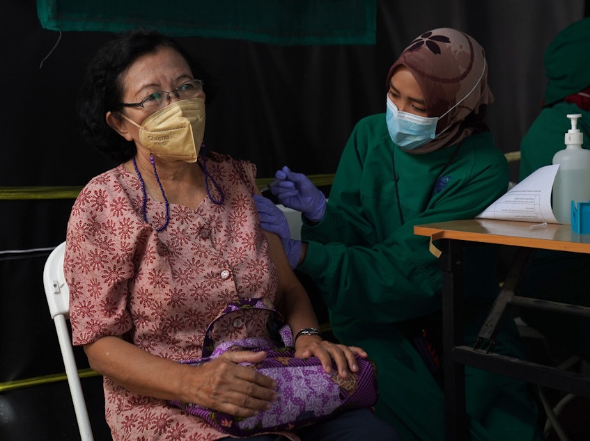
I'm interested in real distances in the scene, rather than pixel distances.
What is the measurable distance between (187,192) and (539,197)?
1.05 m

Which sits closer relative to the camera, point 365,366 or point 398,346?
point 365,366

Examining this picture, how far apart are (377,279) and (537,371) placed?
62cm

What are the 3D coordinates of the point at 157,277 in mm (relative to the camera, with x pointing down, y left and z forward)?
(146, 349, 1742)

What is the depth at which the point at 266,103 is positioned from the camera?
2.89m

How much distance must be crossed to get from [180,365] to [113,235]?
372 mm

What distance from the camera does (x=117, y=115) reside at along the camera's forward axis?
1.90 meters

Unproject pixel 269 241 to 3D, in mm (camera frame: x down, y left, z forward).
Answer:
(62, 78, 2088)

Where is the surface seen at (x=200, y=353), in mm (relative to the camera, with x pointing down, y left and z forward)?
(349, 247, 1808)

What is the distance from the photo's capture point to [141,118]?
6.08 feet

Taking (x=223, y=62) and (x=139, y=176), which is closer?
(x=139, y=176)

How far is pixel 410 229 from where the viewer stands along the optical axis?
7.43 feet

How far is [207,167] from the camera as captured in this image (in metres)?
2.05

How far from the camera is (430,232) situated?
1993 millimetres

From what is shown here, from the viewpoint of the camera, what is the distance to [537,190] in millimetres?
2084

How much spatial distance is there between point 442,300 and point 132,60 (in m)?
1.14

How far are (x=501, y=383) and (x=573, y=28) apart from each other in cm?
175

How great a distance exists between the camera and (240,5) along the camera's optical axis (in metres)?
2.74

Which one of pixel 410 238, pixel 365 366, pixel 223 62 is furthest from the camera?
pixel 223 62

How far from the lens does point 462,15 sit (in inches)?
135

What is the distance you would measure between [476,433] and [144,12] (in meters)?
1.84

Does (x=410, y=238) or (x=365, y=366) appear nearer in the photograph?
(x=365, y=366)

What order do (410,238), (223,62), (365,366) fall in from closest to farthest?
(365,366) < (410,238) < (223,62)
